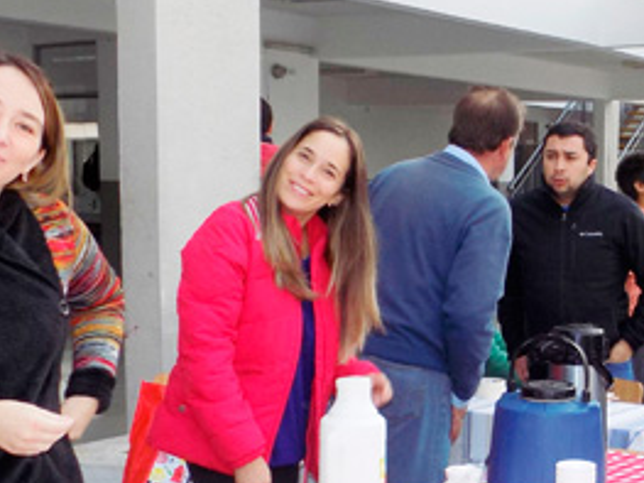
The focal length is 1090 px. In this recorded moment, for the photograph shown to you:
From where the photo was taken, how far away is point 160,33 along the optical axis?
355cm

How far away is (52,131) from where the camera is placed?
1.95 meters

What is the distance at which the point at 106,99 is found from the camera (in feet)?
38.6

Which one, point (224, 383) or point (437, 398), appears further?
point (437, 398)

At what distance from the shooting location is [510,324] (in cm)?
420

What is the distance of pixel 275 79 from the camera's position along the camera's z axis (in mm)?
11123

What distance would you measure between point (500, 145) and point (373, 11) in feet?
25.3

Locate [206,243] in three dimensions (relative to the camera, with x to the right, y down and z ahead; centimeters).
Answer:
(-23, 1, 231)

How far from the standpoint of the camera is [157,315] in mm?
3619

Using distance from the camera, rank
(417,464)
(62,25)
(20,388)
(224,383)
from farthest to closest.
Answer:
(62,25) > (417,464) > (224,383) > (20,388)

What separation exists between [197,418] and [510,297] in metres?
2.09

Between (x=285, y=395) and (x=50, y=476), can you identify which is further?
(x=285, y=395)

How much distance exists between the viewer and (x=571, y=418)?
2.07 metres

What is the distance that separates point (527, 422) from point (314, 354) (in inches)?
20.4

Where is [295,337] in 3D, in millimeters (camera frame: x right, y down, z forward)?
(-53, 203, 2349)

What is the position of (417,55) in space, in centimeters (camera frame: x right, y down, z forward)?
(97, -188, 1113)

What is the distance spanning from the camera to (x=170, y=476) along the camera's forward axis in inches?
118

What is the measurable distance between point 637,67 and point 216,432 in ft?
43.4

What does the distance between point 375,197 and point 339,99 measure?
15.0 meters

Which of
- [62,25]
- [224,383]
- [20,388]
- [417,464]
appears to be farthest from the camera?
[62,25]

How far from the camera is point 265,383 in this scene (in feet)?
7.73

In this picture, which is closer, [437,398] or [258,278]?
[258,278]

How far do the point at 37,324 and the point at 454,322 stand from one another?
1254 millimetres
